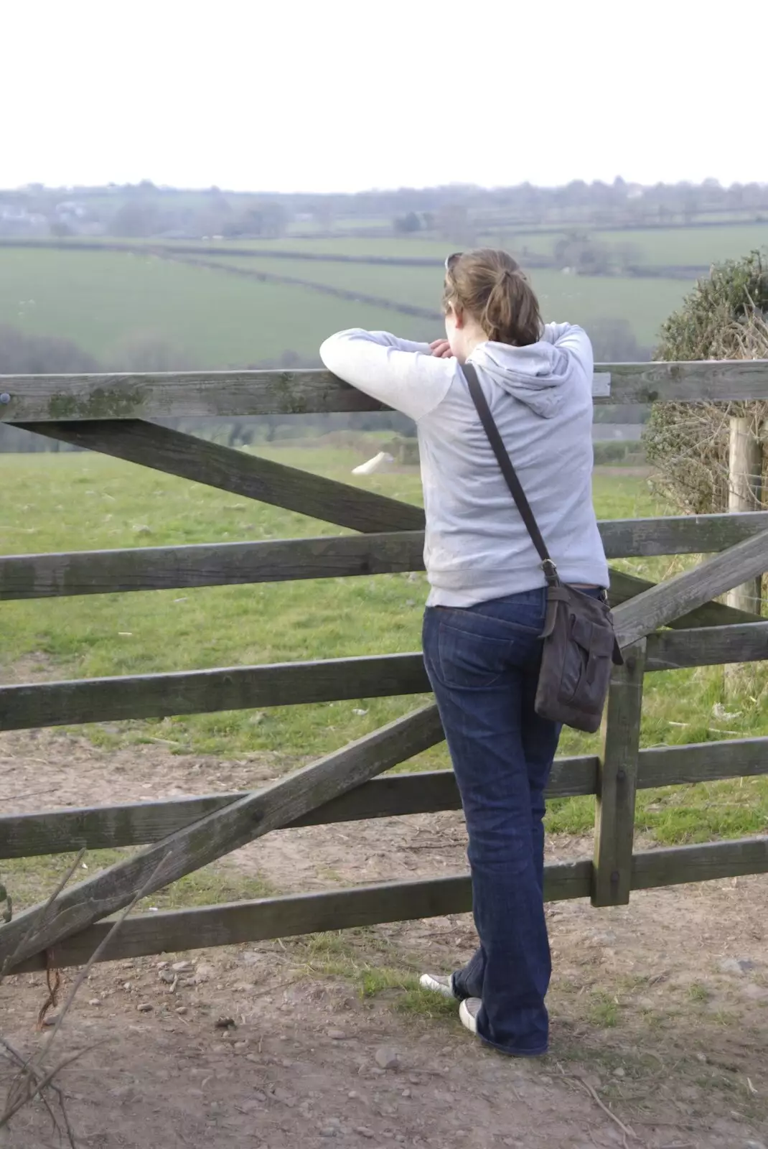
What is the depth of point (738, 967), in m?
4.00
